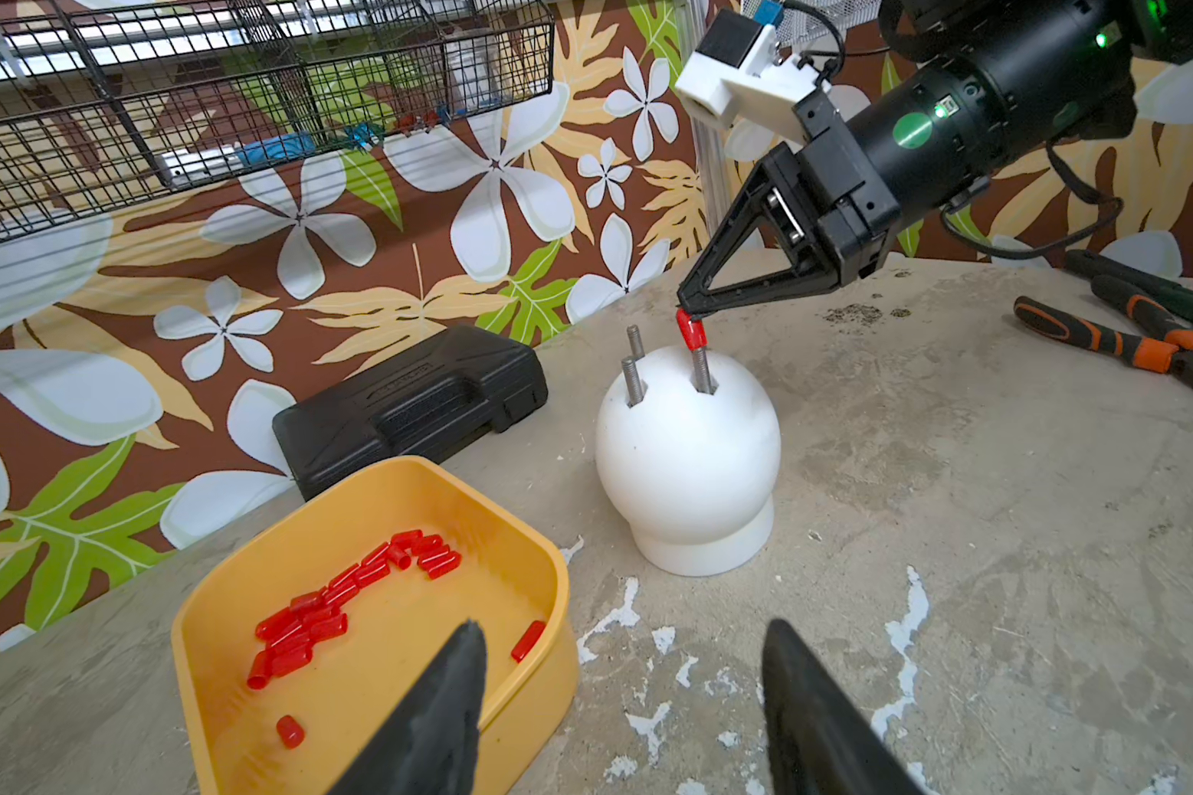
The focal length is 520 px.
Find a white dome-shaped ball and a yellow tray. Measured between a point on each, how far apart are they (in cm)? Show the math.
White dome-shaped ball: at (686, 449), depth ≈ 27.9 cm
Yellow tray: at (261, 783), depth ≈ 24.9 cm
Gap in the image plane ≈ 25.5 cm
Depth gap = 27.9 − 24.9 = 3.0 cm
Straight-line distance = √(gap in the image plane² + depth gap²) = √(25.5² + 3.0²) = 25.7 cm
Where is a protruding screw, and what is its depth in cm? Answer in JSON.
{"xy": [634, 391], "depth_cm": 29.2}
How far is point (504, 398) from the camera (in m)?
0.507
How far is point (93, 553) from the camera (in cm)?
47.9
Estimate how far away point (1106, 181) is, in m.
0.529
